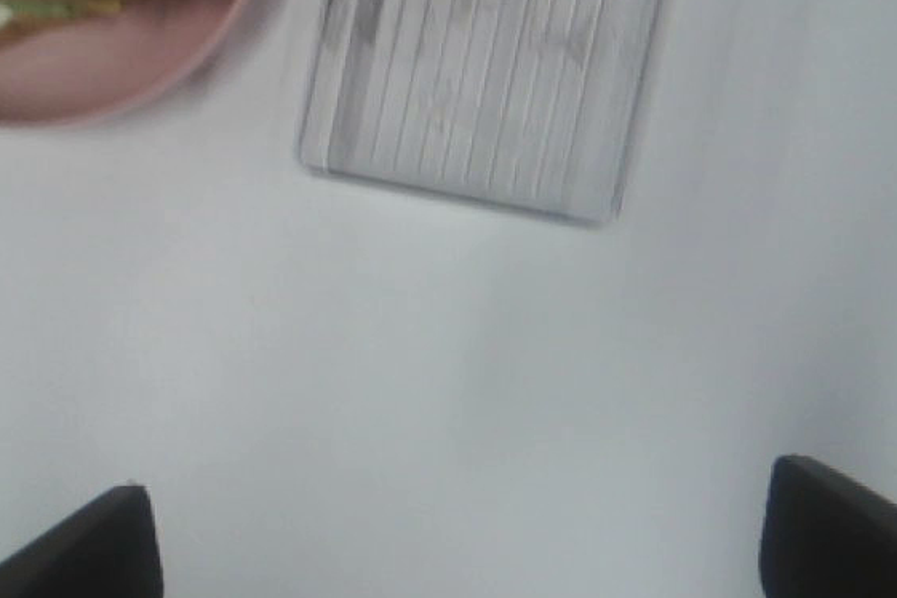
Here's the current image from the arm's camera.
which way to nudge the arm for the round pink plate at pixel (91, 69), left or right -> Left
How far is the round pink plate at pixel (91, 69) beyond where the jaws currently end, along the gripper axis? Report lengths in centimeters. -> 26.4 centimeters
